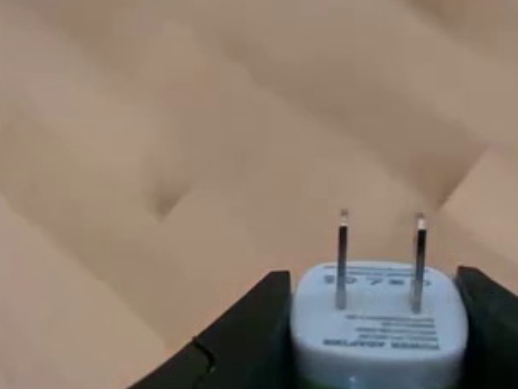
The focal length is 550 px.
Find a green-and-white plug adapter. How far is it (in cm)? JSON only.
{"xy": [379, 318], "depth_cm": 8.9}
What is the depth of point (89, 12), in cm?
34.6
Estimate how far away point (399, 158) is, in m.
0.303
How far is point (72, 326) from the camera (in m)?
0.285
